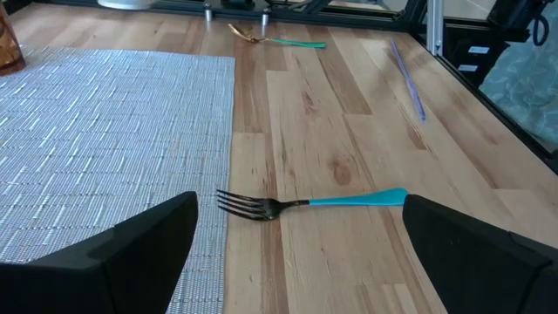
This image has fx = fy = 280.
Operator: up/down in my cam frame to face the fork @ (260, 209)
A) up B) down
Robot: B
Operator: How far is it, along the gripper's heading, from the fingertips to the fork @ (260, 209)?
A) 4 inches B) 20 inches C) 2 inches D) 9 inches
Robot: A
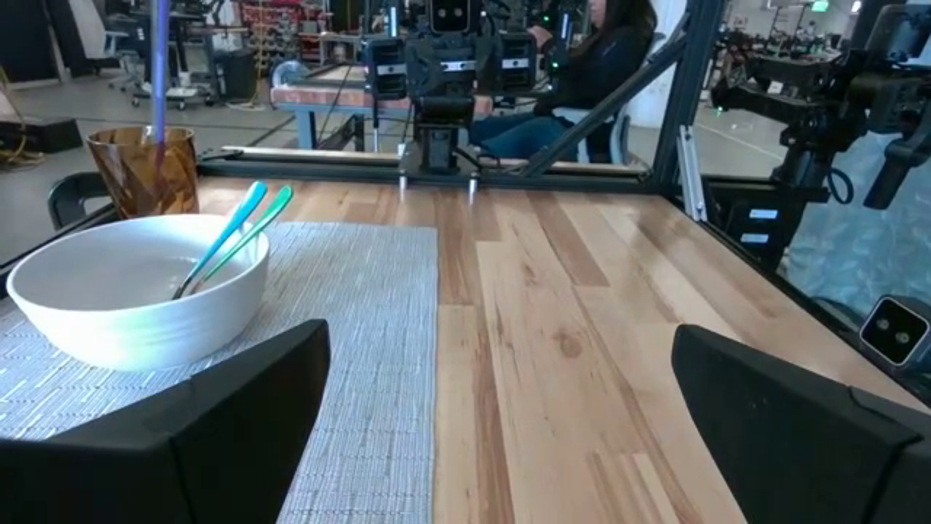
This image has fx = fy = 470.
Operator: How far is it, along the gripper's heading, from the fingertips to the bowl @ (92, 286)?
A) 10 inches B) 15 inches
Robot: A
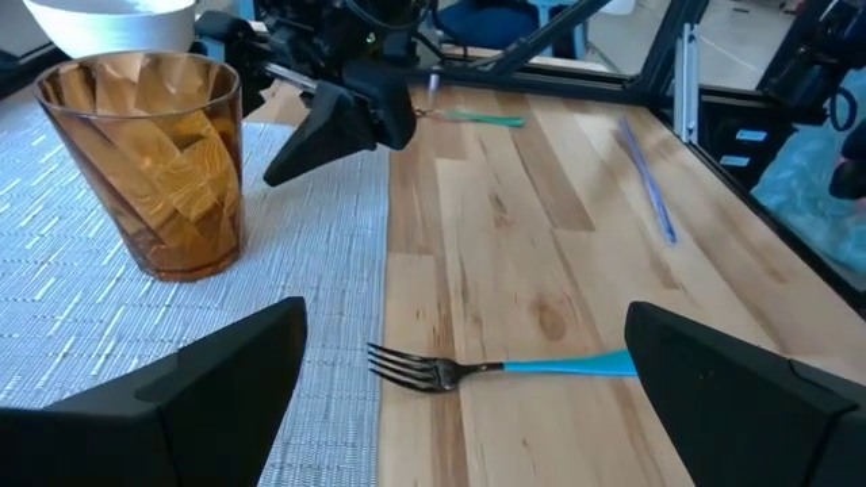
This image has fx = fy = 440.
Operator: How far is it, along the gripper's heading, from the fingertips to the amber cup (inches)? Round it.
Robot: 4 inches.
